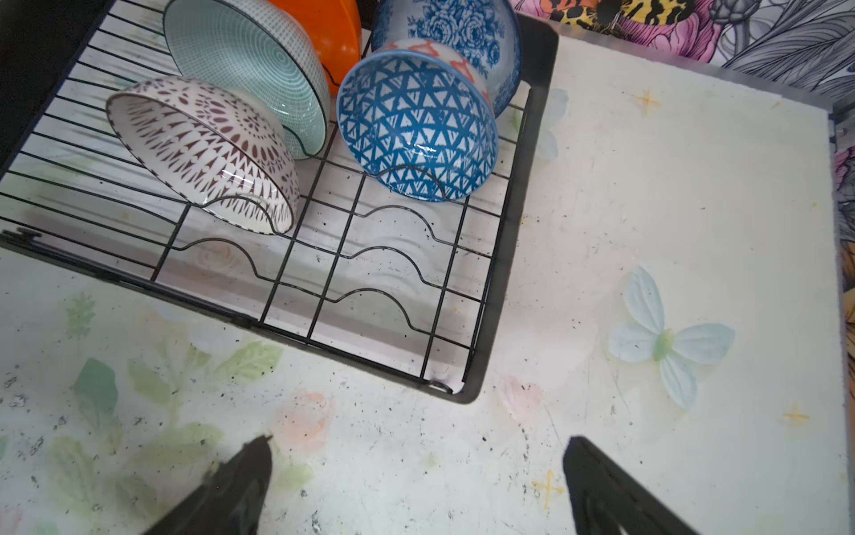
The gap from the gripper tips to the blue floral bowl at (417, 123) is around 23.9 cm.
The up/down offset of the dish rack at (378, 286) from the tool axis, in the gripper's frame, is 3.0 cm down.
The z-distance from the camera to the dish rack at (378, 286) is 25.4 cm.
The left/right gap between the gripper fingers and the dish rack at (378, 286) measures 3.1 cm to the left.
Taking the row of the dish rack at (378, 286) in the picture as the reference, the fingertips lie below it.
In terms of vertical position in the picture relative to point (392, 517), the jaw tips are further up.
